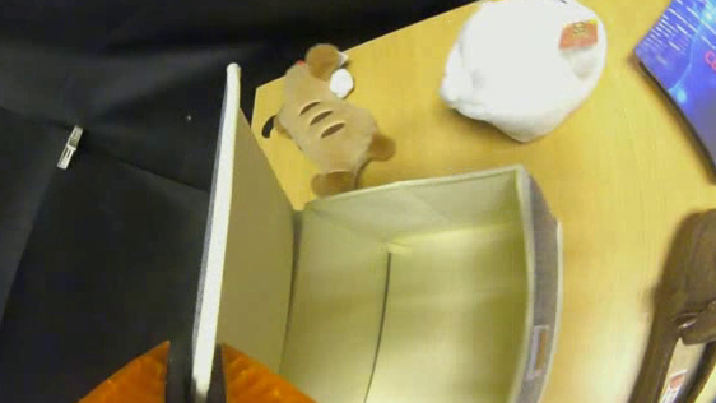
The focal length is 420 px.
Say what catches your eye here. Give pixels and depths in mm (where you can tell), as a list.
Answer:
- white plush toy (526, 64): 343 mm
- white storage box (537, 300)
- brown plush dog (328, 128): 564 mm
- wooden table (595, 161)
- dark shoe (684, 333)

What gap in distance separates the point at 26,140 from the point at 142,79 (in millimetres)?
313

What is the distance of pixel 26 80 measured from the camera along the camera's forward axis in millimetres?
642

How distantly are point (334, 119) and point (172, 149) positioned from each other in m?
0.54

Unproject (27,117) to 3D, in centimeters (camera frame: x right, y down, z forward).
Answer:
(-71.4, -21.4, 69.2)

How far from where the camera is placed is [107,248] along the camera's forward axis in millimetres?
802

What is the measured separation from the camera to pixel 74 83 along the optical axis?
70.1 centimetres

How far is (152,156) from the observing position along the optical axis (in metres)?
0.90

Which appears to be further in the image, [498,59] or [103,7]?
[103,7]

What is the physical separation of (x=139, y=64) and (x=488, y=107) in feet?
2.25

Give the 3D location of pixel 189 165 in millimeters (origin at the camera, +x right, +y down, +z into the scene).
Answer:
(-408, -101, 954)

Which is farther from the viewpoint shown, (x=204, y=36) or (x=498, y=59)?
(x=204, y=36)

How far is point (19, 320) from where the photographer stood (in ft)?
2.01

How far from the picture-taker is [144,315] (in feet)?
2.76

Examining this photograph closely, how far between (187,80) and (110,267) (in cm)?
50.8

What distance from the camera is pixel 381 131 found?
58.0 cm

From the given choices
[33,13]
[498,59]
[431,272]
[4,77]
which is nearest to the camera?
[498,59]

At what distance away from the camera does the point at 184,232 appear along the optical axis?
37.69 inches
